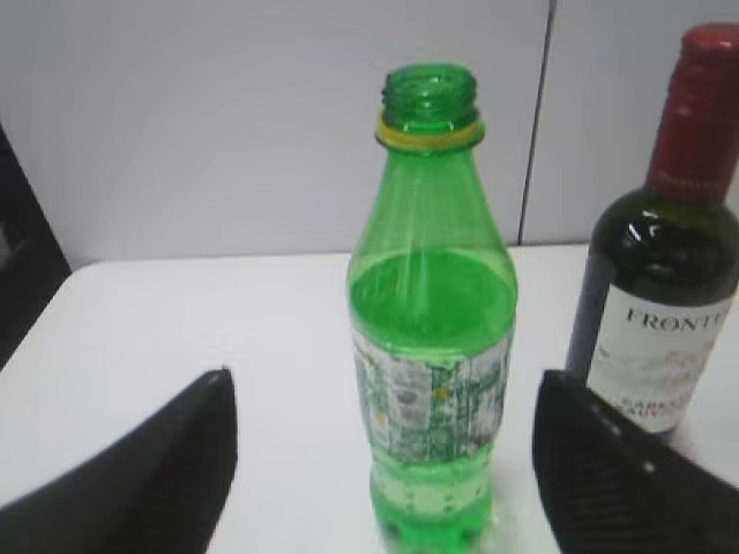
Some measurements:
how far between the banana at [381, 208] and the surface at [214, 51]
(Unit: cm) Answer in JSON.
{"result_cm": null}
Do you see a wine bottle anywhere? Answer in JSON.
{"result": true}
